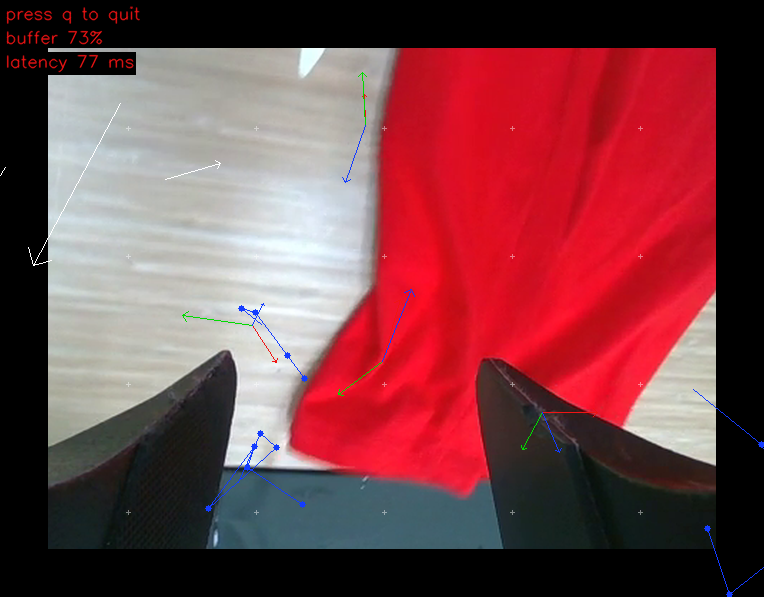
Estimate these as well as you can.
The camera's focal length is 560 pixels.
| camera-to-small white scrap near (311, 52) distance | 230 millimetres |
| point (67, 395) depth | 280 millimetres |
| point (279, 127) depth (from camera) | 241 millimetres |
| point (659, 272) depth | 307 millimetres |
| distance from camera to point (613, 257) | 298 millimetres |
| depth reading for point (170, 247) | 256 millimetres |
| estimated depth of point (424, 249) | 275 millimetres |
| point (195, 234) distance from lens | 255 millimetres |
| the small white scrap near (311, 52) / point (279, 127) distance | 33 millimetres |
